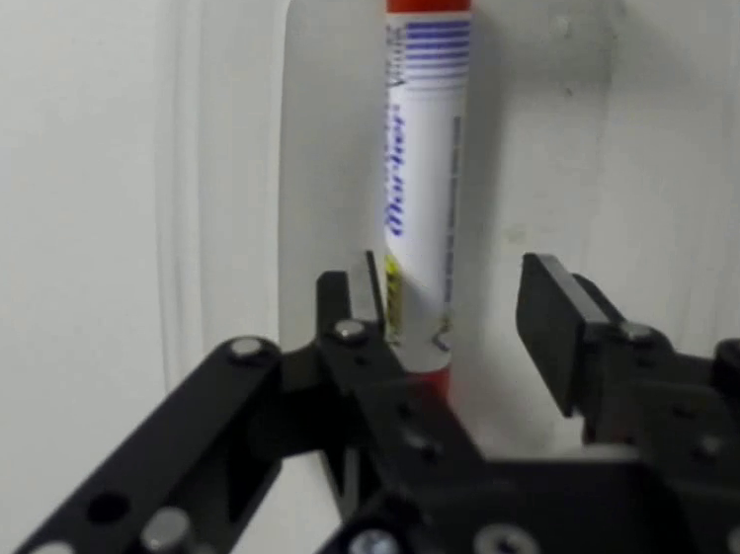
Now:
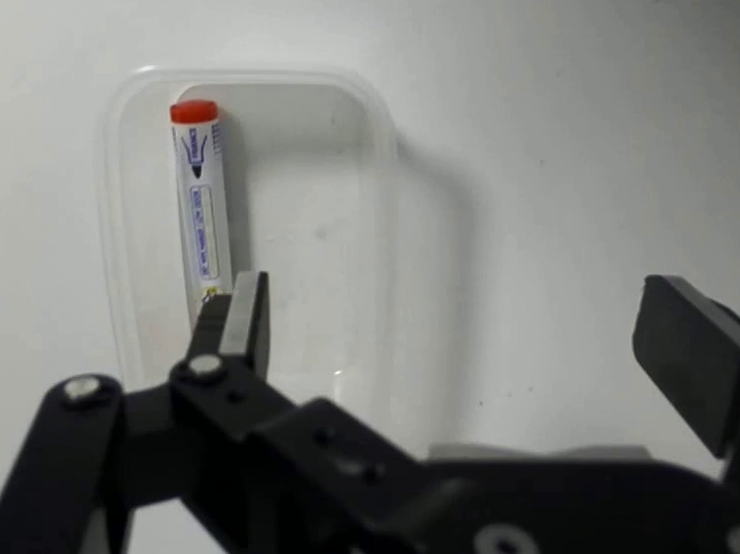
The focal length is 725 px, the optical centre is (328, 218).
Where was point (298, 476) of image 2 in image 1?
on the gripper
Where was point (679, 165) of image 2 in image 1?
out of view
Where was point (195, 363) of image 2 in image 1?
on the gripper
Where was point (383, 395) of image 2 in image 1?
hidden
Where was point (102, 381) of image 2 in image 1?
on the gripper
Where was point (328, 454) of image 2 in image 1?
on the gripper
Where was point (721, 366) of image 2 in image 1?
on the gripper
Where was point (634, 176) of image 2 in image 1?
out of view
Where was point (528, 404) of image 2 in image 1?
out of view
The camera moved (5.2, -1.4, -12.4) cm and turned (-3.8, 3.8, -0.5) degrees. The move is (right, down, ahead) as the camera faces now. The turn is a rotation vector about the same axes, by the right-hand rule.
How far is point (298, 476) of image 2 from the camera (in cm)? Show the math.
Match in image 1: it moves with the camera, so can't triangulate
Depth ≈ 9.0 cm
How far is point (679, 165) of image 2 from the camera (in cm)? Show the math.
Match in image 1: out of view, so can't triangulate
Depth ≈ 30.7 cm
